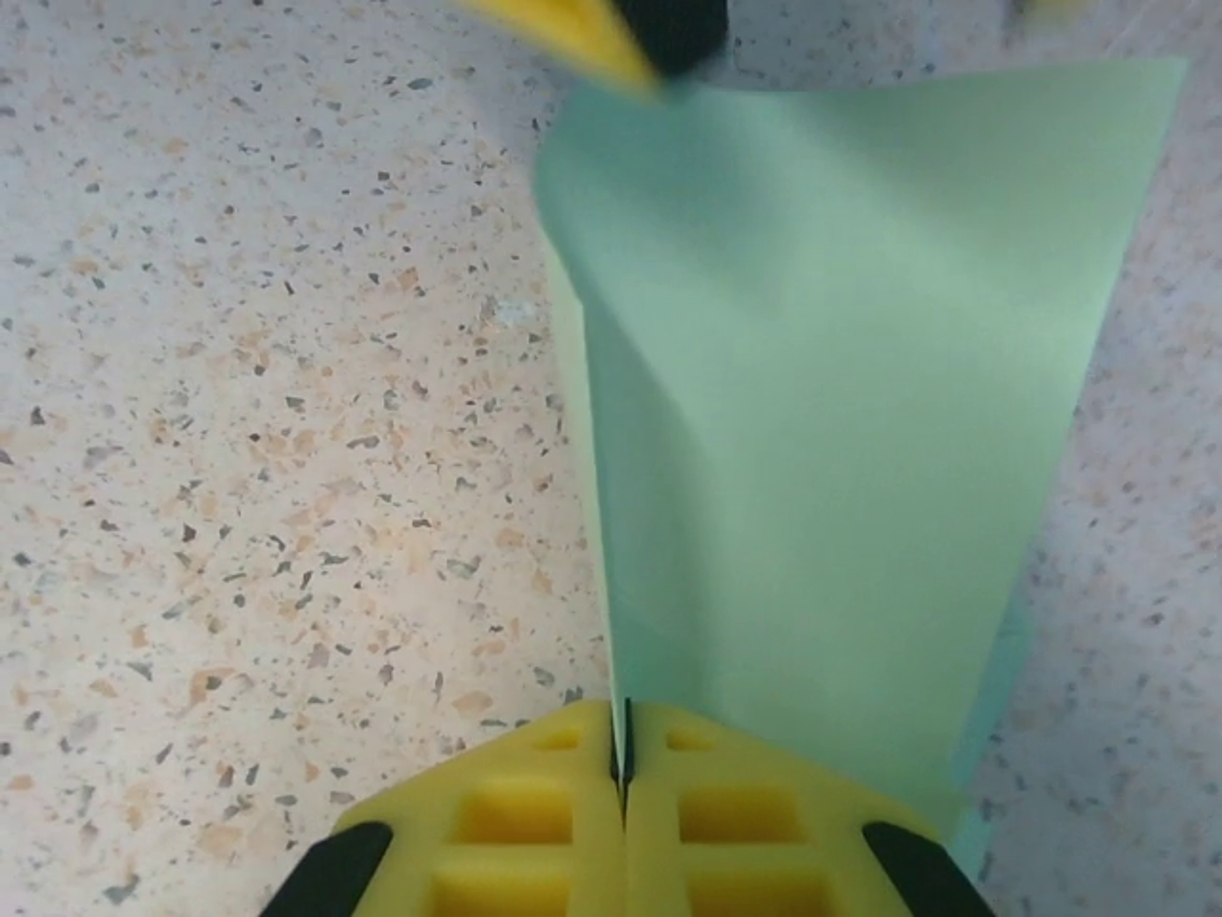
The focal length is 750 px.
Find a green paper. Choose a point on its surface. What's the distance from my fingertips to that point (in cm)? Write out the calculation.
Where the fingertips would meet: pixel (624, 744), depth ~ 9.3 cm
Green paper: pixel (829, 319), depth ~ 15.8 cm
Ahead = object depth - fingertip depth = 15.8 - 9.3 = 6.5 cm
Right of the fingertips ~ 4.4 cm
Down from the fingertips ~ -6.6 cm
Total distance = sqrt(ahead**2 + right**2 + down**2) = sqrt(6.5**2 + 4.4**2 + (-6.6)**2) = 10.3 cm
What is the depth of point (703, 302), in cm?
15.3
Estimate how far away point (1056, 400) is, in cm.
16.1
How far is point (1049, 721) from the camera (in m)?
0.128
